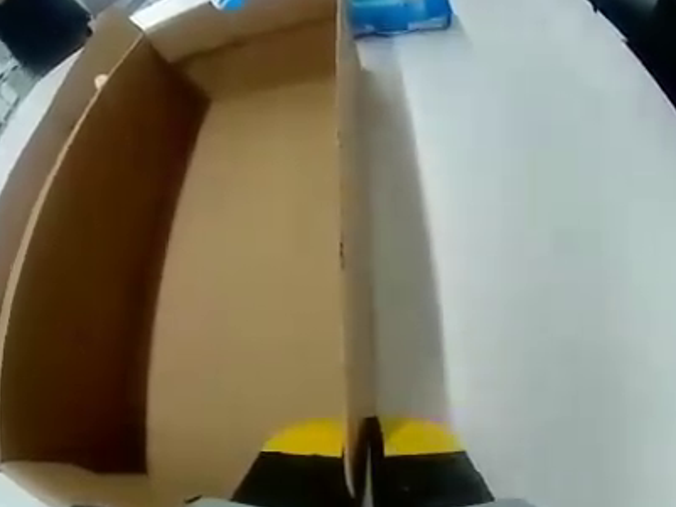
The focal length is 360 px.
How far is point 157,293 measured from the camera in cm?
20.3

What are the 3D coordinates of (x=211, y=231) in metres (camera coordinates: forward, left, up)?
(0.213, 0.079, 0.014)

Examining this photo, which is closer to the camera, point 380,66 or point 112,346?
point 112,346

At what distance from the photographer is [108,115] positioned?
0.597 feet

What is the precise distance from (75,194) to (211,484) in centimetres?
17.1

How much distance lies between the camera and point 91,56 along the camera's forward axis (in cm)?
21.1

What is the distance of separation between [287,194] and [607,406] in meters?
0.210

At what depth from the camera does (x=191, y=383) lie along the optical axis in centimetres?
17.3

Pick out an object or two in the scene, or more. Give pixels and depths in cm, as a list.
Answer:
- open cardboard shoe box (252, 223): 20.8 cm
- white table (555, 290): 15.1 cm

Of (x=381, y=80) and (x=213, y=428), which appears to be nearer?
(x=213, y=428)

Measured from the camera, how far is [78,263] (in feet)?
0.517

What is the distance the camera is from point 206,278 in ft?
0.654

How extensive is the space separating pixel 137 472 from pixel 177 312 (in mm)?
102

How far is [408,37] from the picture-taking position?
261 mm

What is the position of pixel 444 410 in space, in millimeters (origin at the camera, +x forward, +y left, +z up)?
(142, -46, -69)

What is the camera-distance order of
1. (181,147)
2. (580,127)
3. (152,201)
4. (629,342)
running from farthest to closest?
(181,147)
(152,201)
(580,127)
(629,342)

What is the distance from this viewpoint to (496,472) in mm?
123

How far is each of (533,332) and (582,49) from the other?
0.857 ft
